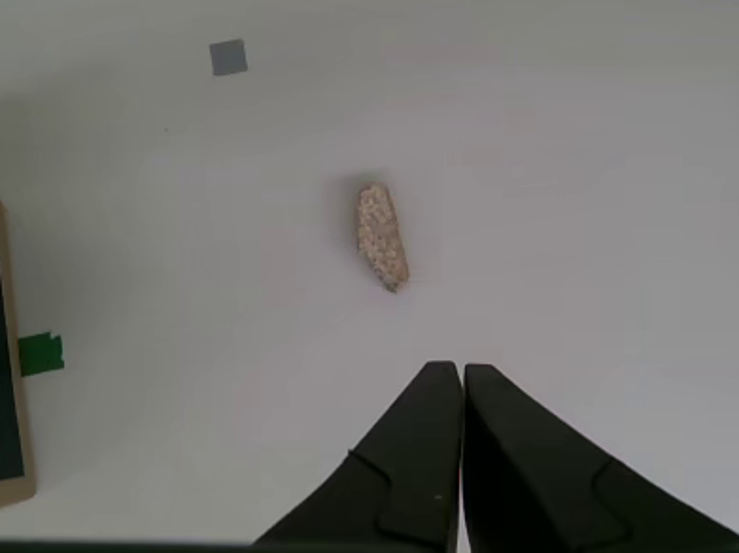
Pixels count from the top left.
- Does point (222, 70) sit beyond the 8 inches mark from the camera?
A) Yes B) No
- A) Yes
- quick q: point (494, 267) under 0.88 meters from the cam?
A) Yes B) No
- A) Yes
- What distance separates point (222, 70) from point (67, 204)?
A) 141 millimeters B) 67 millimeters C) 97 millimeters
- A) 141 millimeters
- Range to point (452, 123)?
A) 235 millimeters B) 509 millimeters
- B) 509 millimeters
